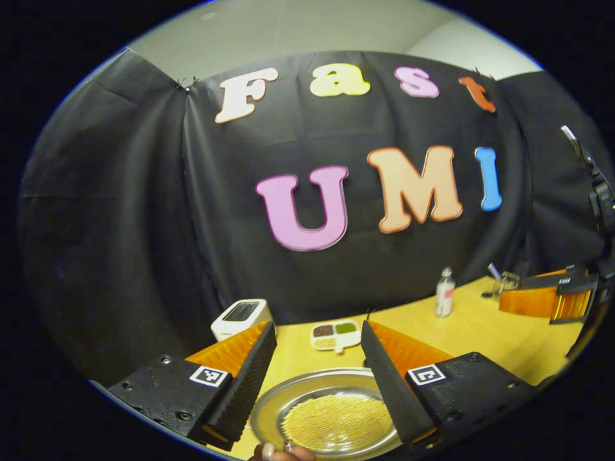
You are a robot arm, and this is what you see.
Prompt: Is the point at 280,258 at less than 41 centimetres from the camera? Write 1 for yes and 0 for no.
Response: 0

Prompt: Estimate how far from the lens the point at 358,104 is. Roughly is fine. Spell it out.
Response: Fifty-nine centimetres.

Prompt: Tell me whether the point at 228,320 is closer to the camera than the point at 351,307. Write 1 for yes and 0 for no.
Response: 1

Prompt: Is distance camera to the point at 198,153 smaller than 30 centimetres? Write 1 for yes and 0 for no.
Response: 0

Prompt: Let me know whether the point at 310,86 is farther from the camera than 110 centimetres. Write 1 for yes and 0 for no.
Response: 0

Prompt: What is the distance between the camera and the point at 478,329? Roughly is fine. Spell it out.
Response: Thirty-seven centimetres.

